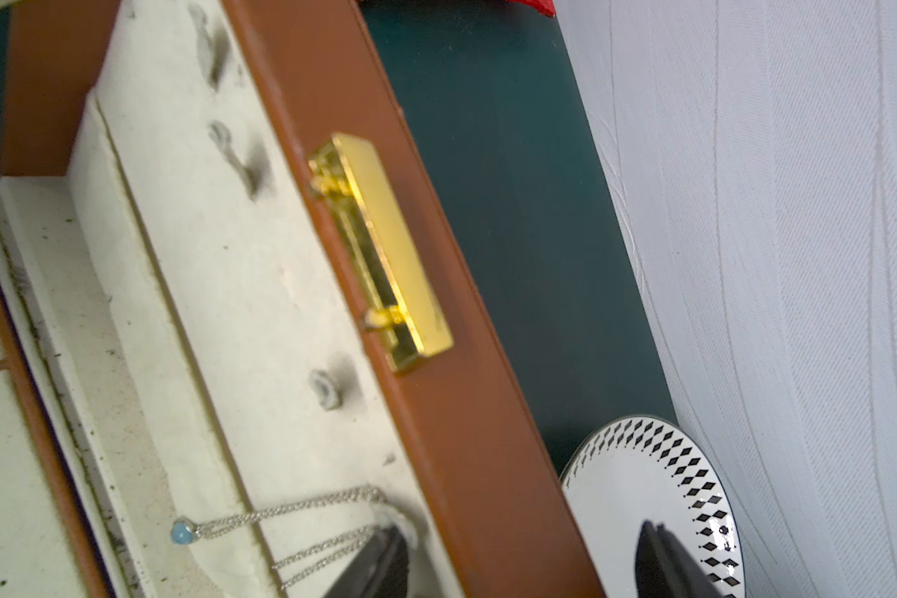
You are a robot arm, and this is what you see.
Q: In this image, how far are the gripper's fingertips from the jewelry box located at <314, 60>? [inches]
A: 4 in
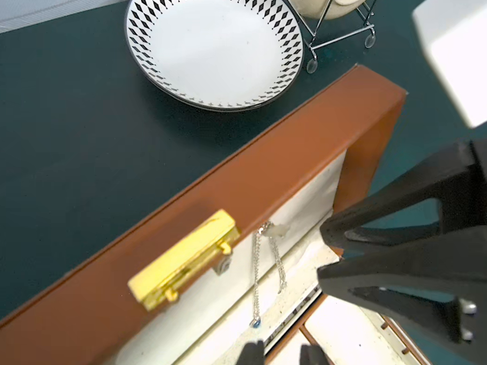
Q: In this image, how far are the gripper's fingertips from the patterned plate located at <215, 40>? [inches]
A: 15 in
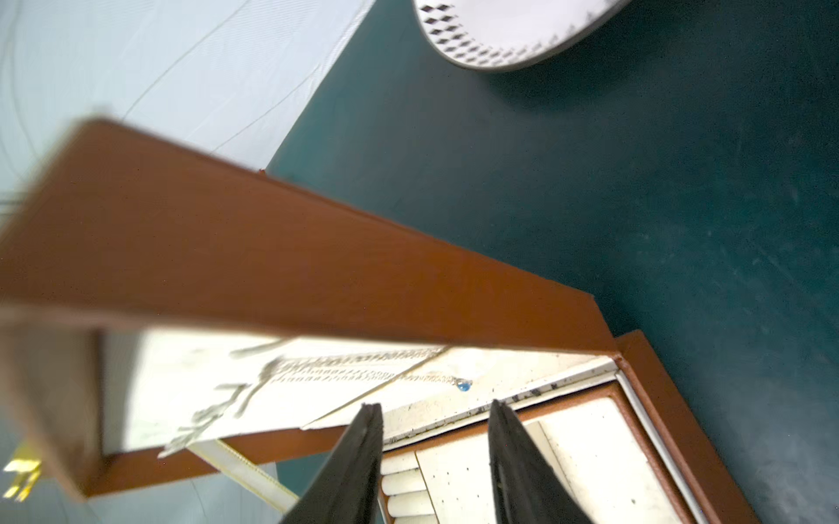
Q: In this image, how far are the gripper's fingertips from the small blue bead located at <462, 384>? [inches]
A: 4 in
